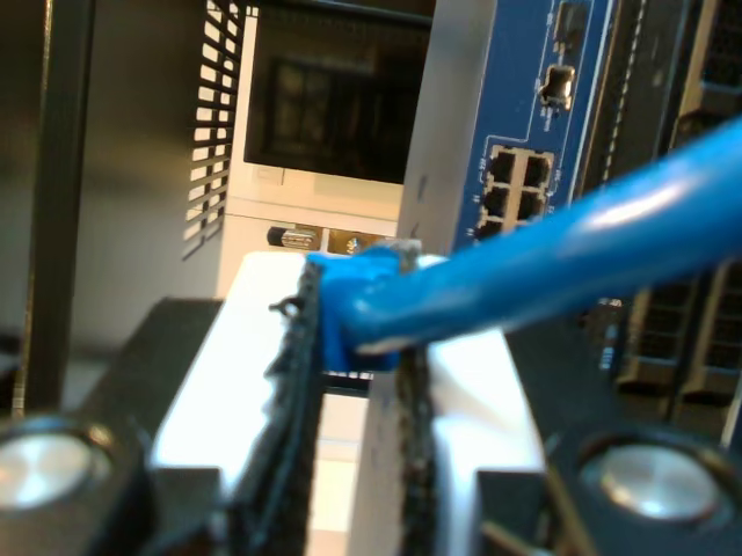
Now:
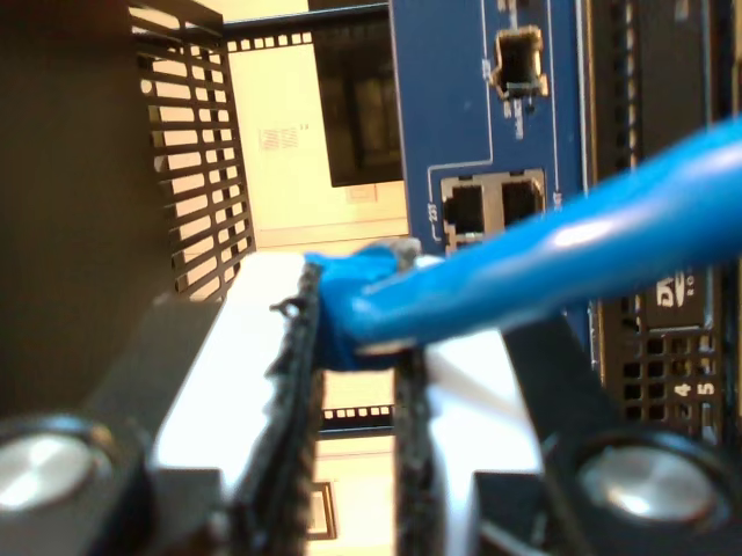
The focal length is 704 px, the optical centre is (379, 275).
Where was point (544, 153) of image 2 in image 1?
[558, 143]
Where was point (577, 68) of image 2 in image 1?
[589, 98]
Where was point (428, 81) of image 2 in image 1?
[501, 82]
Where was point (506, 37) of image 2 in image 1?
[554, 68]
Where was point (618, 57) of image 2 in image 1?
[617, 97]
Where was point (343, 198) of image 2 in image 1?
[250, 175]
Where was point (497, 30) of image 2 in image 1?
[550, 63]
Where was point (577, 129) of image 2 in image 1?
[580, 134]
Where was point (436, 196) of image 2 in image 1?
[488, 154]
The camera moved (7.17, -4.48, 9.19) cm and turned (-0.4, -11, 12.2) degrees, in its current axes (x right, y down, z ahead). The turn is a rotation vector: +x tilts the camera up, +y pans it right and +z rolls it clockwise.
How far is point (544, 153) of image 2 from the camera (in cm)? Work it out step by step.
Same point in image 1: (558, 143)
Lens distortion: small
Without the rotation = (558, 143) rotated by (0.4, 11, -12.2) degrees = (675, 77)
Disparity in x = 675 − 544 = 131 px
Pixels from centre = 675 − 379 = 296 px
Depth = (focal length × move right − pixels from centre × move ahead) / disparity = (704 × 7.17 − 296 × 9.19) / 131 = (5047.68 − 2720.24) / 131 = 2327.44 / 131 = 17.8 cm
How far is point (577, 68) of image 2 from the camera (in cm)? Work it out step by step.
Same point in image 1: (589, 98)
Lens distortion: small
Without the rotation = (589, 98) rotated by (0.4, 11, -12.2) degrees = (699, 21)
Disparity in x = 699 − 577 = 122 px
Pixels from centre = 699 − 379 = 320 px
Depth = (focal length × move right − pixels from centre × move ahead) / disparity = (704 × 7.17 − 320 × 9.19) / 122 = (5047.68 − 2940.8) / 122 = 2106.88 / 122 = 17.3 cm
